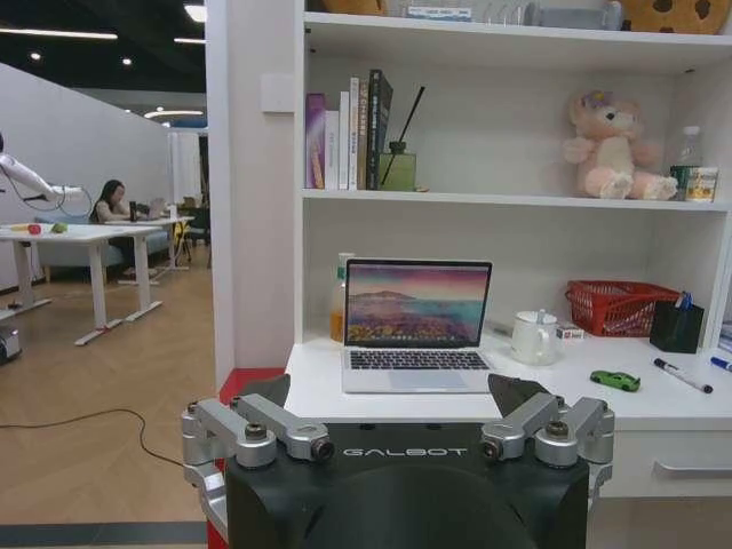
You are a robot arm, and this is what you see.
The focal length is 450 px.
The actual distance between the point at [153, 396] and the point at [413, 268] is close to 2.02 metres.
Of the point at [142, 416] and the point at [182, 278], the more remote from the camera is the point at [182, 278].
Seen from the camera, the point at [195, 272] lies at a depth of 5.64 metres.
